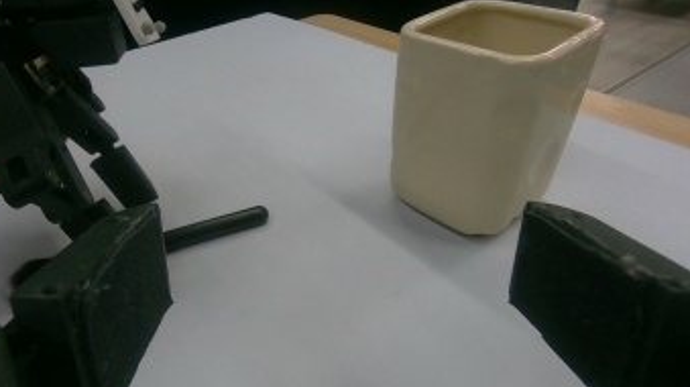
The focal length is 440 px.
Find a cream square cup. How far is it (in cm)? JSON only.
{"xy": [491, 108], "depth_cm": 20.8}
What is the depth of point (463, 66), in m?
0.21
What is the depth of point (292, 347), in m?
0.21
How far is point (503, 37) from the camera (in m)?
0.26
